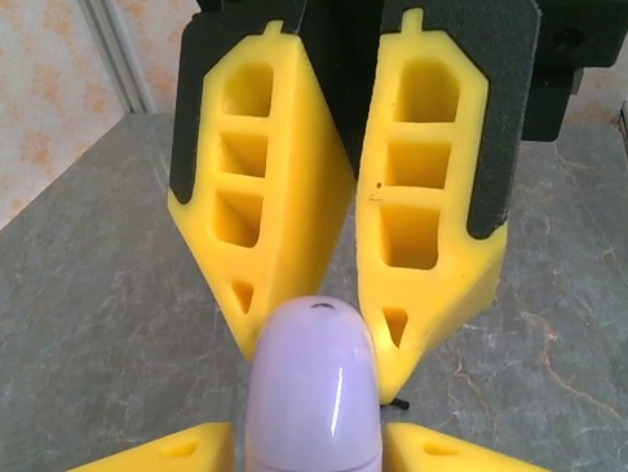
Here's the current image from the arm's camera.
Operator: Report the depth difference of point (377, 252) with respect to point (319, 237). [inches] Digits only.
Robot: -1.2
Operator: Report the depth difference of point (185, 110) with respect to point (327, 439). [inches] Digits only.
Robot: 1.4
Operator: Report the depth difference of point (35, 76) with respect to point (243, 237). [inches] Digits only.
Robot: 22.8
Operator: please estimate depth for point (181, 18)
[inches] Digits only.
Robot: 29.6
